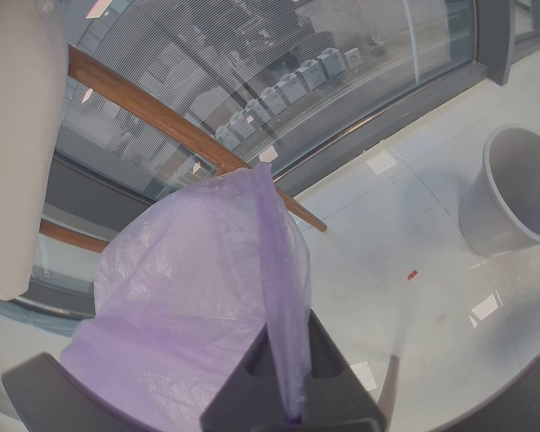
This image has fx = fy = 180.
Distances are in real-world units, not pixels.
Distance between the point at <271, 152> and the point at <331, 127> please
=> 21.4 centimetres
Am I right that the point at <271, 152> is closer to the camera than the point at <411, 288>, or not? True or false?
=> False
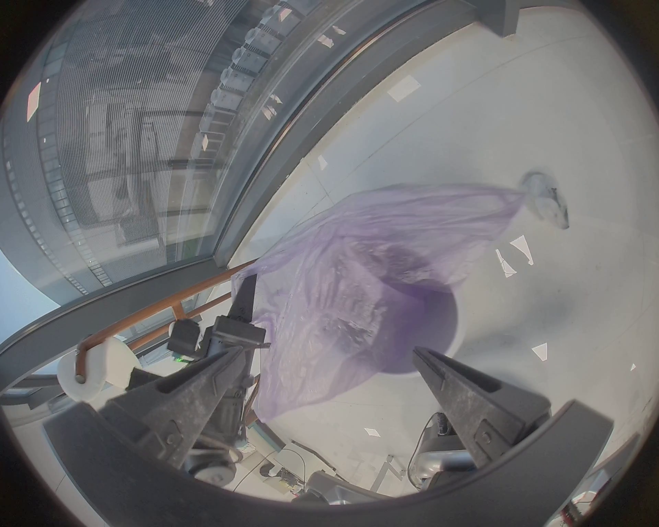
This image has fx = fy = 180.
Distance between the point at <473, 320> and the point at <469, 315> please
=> 1.9 centimetres
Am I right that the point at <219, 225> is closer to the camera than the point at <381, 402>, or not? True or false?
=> False
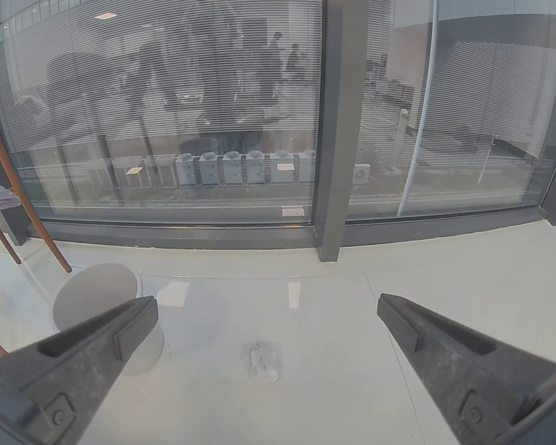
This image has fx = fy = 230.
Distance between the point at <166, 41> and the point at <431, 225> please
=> 121.8 centimetres
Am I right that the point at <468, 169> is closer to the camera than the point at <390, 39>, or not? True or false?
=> False
